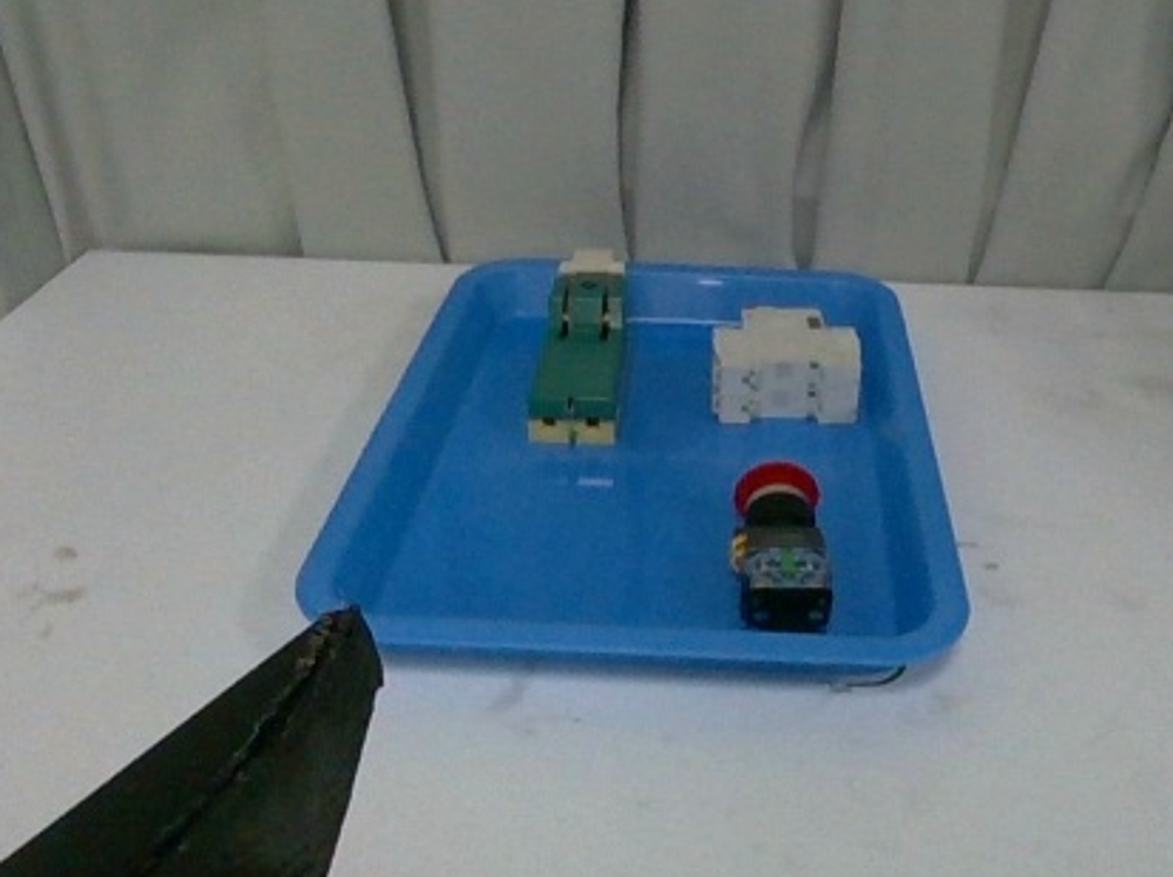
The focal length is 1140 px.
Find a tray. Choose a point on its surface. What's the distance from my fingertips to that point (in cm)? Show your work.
Where the fingertips would meet: pixel (811, 624), depth ~ 10.2 cm
Tray: pixel (481, 540), depth ~ 51.2 cm
Ahead = object depth - fingertip depth = 51.2 - 10.2 = 41.0 cm
Right of the fingertips ~ -11.3 cm
Down from the fingertips ~ 4.9 cm
Distance = sqrt(ahead**2 + right**2 + down**2) = sqrt(41.0**2 + (-11.3)**2 + 4.9**2) = 42.8 cm
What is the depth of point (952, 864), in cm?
37.9
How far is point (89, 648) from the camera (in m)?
0.454
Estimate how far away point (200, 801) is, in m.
0.073
